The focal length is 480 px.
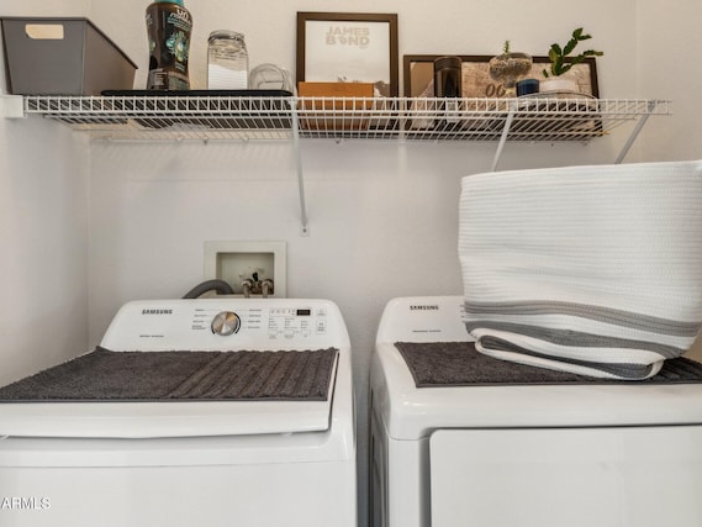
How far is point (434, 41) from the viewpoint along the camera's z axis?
1432 millimetres

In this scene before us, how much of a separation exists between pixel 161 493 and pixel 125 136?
3.56 ft

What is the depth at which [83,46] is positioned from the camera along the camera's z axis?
1062mm

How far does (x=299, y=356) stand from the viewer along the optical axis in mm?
1094

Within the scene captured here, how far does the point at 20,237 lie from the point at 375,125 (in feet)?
2.98

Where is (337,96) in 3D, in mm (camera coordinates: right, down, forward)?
(-32, -398, 1147)

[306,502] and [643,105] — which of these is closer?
[306,502]

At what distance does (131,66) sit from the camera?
131 centimetres

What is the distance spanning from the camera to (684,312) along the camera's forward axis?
814mm

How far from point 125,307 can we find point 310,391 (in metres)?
0.68

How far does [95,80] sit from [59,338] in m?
0.66

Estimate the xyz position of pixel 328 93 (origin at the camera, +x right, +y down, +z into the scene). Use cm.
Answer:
(-5, -41, 115)

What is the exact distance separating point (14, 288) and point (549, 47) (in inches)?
61.6

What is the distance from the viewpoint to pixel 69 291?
1.33 metres

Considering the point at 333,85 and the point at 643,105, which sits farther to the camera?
the point at 643,105

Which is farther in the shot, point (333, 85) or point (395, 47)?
point (395, 47)

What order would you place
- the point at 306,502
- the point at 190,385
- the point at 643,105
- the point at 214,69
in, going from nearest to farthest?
the point at 306,502, the point at 190,385, the point at 214,69, the point at 643,105

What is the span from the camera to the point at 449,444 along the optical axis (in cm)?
74

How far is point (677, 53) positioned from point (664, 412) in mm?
1003

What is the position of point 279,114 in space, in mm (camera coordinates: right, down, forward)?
(-172, -359, 1154)

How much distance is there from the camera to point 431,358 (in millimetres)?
1008

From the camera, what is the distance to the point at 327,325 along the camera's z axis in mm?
1224

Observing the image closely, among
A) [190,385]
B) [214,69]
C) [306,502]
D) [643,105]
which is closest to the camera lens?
[306,502]
